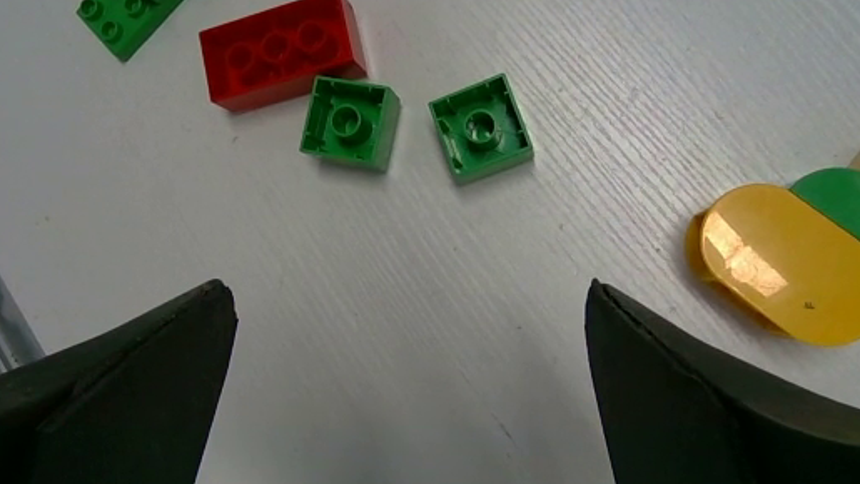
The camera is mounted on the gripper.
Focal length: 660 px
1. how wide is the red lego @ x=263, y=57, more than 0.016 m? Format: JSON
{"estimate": true}
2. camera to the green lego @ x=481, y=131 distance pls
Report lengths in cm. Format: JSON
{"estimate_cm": 26.2}
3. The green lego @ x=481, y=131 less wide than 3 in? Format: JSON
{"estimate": true}
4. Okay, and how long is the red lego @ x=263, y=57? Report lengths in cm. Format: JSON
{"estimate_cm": 6.6}
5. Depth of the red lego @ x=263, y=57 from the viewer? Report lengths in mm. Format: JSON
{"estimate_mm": 270}
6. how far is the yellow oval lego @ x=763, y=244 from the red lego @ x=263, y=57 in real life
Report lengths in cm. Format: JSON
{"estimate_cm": 20.4}
